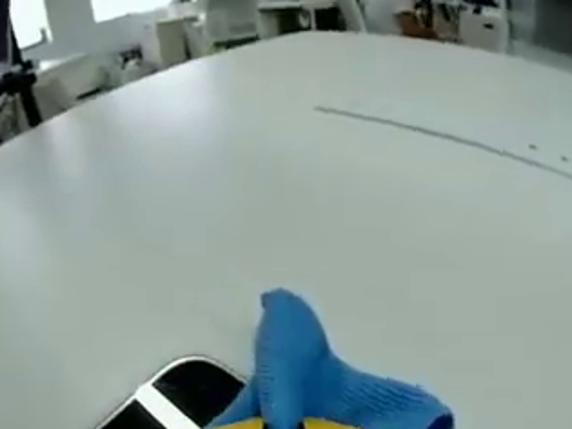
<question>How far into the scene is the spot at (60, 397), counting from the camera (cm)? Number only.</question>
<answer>13.8</answer>
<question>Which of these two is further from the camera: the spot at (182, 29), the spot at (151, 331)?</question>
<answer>spot at (182, 29)</answer>
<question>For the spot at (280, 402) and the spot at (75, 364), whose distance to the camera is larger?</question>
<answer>spot at (75, 364)</answer>
